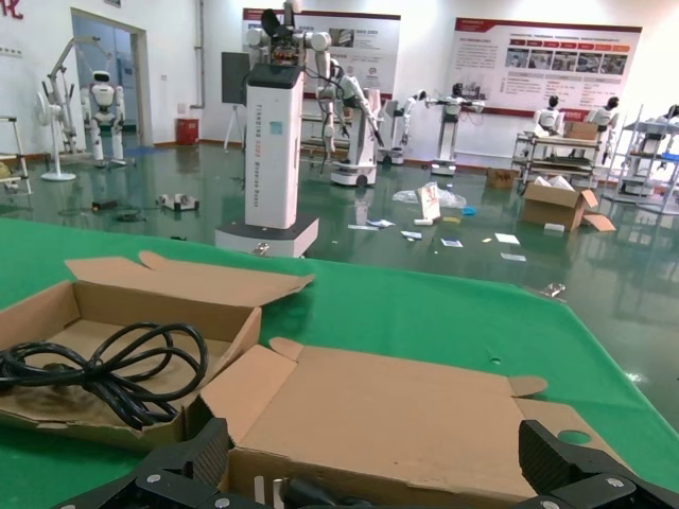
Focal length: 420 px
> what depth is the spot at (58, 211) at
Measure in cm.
369.3 cm or so.
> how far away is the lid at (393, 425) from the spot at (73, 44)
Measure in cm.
Best guess: 639.8 cm.
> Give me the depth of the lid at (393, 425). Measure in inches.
Estimated at 13.7 in.
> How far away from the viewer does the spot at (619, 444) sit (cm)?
Its depth is about 39.3 cm.
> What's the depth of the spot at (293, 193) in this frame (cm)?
It's roughly 269.0 cm from the lens.
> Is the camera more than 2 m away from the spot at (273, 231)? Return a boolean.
True
